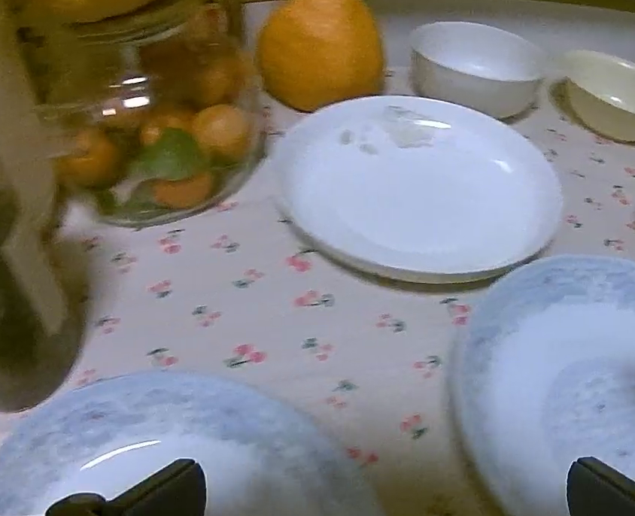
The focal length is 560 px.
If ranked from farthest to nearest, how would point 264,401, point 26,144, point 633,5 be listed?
1. point 633,5
2. point 26,144
3. point 264,401

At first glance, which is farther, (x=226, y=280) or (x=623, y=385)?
(x=226, y=280)

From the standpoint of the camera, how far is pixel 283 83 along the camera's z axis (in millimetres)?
393

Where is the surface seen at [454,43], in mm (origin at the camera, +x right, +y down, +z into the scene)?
(109, -183, 436)

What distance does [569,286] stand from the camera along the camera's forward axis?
0.27 metres

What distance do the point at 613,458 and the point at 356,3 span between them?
32.9 cm

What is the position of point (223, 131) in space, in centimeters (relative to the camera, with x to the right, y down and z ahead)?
(-5.8, -7.7, 33.0)

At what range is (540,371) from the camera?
240mm

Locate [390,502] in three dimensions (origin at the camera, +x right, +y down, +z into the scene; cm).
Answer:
(2.8, 9.6, 20.4)

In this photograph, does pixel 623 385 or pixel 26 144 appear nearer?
pixel 623 385

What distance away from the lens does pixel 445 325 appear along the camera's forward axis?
0.884 feet

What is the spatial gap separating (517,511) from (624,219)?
0.775 feet

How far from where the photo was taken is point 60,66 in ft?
1.18

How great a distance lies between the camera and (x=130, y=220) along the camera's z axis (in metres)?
0.32

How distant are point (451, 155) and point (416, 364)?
0.564 ft

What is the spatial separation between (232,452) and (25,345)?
0.344 feet

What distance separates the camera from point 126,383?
8.44 inches

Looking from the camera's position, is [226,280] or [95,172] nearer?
[226,280]

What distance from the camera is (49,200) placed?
0.31 m

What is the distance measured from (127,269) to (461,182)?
211mm

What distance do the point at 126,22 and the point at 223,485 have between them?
0.22 metres

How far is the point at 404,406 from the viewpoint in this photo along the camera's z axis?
0.24m

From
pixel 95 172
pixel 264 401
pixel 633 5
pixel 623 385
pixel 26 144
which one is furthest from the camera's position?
pixel 633 5
